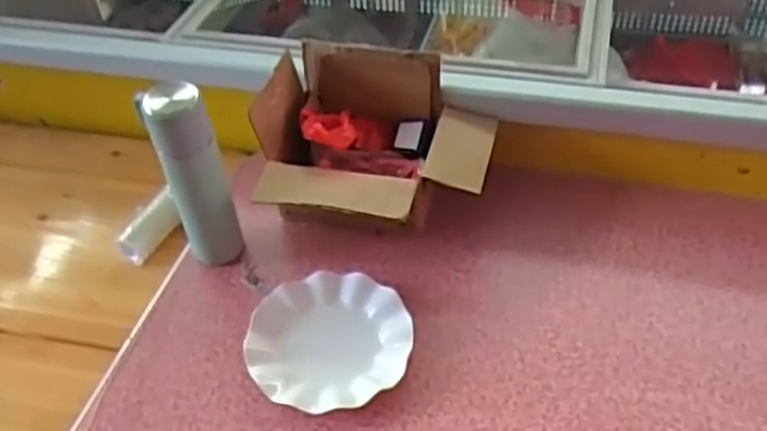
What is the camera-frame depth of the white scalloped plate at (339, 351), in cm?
80.5
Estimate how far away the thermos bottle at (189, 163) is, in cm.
82.5
